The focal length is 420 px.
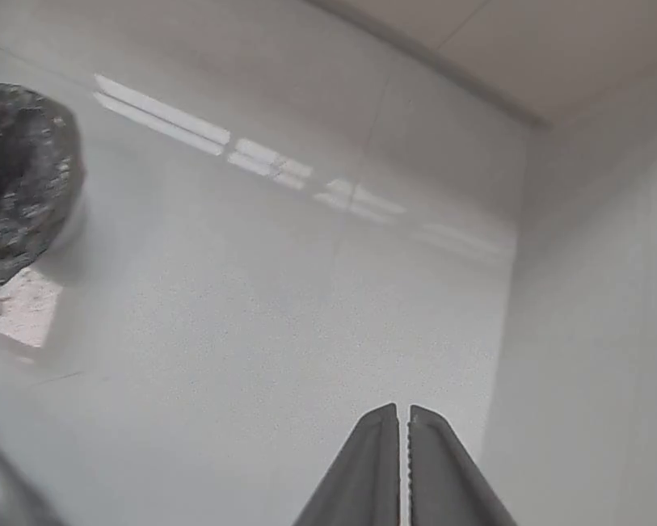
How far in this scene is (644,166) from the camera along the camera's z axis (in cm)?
69.2

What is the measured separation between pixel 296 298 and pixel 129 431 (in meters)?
0.405

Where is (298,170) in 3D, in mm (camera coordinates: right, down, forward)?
(-67, -197, 887)

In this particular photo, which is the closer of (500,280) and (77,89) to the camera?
(77,89)

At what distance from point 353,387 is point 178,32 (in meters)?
0.853

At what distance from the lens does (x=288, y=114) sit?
2.919ft

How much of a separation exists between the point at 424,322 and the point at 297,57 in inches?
27.05

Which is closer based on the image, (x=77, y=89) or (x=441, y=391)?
(x=77, y=89)

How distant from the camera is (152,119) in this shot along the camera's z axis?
0.794 meters

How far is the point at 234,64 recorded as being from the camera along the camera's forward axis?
0.860 meters

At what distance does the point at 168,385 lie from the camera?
76.0cm

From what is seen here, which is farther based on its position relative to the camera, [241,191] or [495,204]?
[495,204]

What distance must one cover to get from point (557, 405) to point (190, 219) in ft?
2.733

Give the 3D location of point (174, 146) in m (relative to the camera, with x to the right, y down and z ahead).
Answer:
(-0.315, -0.224, 0.804)

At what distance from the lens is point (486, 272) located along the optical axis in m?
1.021

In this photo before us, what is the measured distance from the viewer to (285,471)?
2.658 feet

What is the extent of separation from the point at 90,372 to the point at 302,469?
43.9 centimetres

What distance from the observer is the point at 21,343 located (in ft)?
2.230

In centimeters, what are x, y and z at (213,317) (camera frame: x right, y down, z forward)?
(-21.8, 10.5, 80.1)

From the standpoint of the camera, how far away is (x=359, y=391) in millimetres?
877

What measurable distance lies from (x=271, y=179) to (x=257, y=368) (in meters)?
0.380
